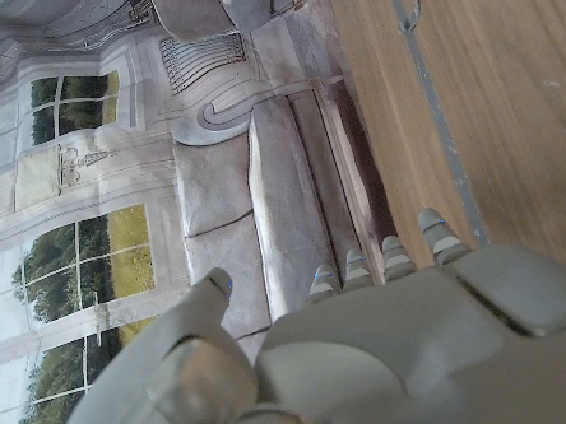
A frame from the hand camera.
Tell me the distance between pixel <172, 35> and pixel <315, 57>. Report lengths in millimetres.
347 millimetres
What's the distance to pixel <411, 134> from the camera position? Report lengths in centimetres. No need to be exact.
30 centimetres
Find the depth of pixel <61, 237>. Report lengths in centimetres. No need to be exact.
55 centimetres
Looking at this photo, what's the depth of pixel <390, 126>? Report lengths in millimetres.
357 millimetres
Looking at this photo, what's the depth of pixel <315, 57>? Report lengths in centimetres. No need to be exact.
59 centimetres
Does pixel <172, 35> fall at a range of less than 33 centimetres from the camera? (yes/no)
No
